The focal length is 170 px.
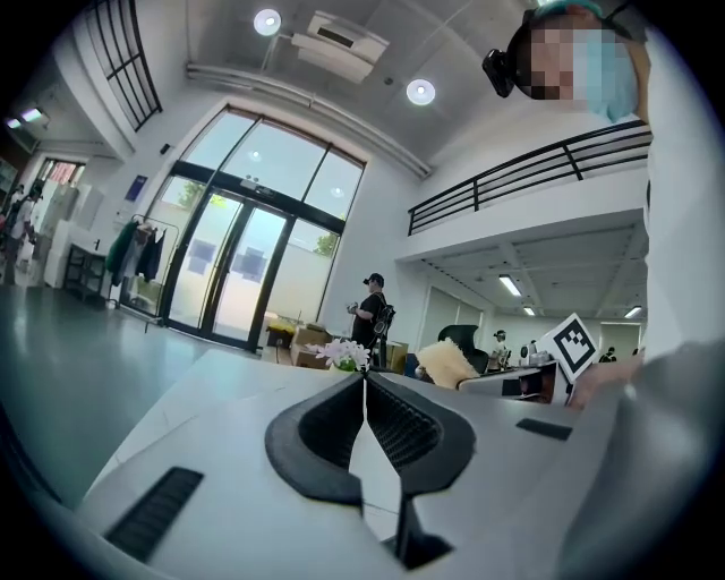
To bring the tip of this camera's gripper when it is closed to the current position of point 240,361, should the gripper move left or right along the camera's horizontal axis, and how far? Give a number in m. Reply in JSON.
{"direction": "left", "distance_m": 0.502}

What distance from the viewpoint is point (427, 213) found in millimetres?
3388

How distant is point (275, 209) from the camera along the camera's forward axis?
8.952 feet

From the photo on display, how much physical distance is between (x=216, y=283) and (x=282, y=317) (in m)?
1.224

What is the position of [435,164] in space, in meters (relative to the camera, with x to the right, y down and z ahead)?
(1.770, -3.070, 3.472)

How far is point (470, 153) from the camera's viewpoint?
8.500 feet

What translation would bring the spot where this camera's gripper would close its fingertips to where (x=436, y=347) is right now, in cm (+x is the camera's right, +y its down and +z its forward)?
(9.6, 2.9, 11.6)

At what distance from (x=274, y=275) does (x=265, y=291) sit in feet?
1.005

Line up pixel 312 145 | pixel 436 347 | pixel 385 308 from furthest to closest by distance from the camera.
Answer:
pixel 312 145
pixel 385 308
pixel 436 347

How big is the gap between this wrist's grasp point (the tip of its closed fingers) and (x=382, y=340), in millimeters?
1927

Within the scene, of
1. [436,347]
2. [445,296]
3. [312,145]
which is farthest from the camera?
[445,296]

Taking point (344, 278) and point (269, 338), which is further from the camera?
point (344, 278)

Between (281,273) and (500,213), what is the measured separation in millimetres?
3419

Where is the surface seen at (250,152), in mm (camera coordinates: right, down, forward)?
(-2191, -2680, 2435)

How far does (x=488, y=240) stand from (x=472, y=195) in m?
0.979

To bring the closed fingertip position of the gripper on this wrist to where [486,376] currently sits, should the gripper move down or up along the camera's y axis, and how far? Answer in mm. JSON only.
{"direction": "down", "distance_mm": 57}

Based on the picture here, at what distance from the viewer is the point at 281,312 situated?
8.970ft

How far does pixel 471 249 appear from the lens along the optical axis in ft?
8.862

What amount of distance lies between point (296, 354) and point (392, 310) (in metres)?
1.306

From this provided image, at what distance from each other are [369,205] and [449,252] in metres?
1.842

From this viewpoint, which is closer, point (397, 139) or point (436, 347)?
point (436, 347)

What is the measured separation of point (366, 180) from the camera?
3.338 meters

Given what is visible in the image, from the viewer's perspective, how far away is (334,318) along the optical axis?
2.851 meters

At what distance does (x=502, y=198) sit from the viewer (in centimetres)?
197.1

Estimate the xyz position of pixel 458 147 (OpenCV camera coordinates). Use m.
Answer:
(2.114, -3.171, 2.873)

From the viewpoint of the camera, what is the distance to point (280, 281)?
9.030ft

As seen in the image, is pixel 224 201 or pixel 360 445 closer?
pixel 360 445
